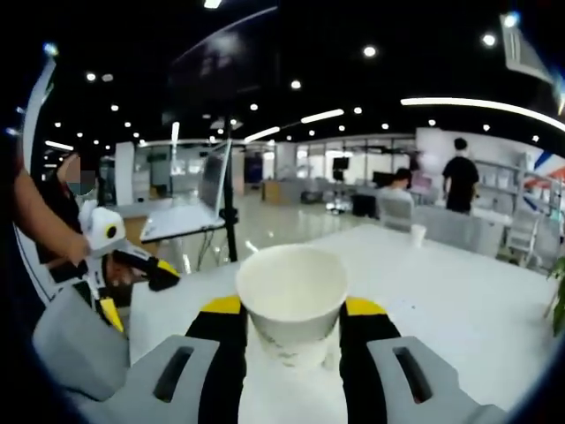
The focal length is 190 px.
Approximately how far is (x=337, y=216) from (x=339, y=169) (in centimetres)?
119.7

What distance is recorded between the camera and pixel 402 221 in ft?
6.112

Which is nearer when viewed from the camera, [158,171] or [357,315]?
[357,315]

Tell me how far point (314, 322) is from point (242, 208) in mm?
5207

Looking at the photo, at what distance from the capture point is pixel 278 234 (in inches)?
128.42

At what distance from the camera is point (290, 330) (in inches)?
3.07

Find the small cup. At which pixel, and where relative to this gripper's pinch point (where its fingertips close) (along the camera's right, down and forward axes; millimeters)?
[418,235], offset (569, 37, 585)

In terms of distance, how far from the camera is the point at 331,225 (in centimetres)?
374.4

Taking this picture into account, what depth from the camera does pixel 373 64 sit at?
6.137 feet

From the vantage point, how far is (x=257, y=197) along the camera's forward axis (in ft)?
18.790

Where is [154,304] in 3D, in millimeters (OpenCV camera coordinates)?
(-340, 221, 332)

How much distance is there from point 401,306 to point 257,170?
18.400ft

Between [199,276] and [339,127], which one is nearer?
[199,276]

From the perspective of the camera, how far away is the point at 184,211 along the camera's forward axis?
0.655 meters

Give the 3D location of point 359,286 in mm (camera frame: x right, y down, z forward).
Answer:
(189, 197, 467)

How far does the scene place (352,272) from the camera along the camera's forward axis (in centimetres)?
54.4

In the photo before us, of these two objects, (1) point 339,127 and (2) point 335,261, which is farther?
(1) point 339,127

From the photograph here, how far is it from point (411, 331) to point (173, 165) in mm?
6376
